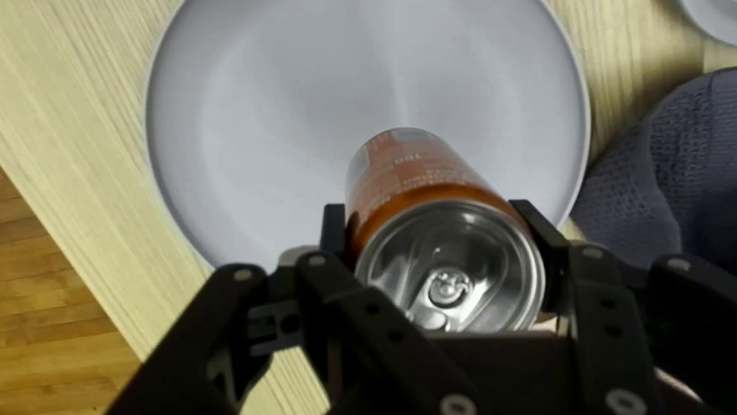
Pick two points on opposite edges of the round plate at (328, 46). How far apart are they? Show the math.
Actual size ≈ 25.0 cm
Edge pixels: (146, 128), (575, 59)
Size in the image = sqrt((575 - 146)^2 + (128 - 59)^2) = 435 px
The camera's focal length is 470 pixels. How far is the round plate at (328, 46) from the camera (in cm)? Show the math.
Depth = focal length * actual size / size in the image = 470 * 25.0 / 435 = 27.0 cm
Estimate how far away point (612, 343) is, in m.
0.082
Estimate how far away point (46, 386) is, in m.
1.526
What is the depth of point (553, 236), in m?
0.140
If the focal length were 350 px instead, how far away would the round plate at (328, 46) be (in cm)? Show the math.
Depth = focal length * actual size / size in the image = 350 * 25.0 / 435 = 20.1 cm
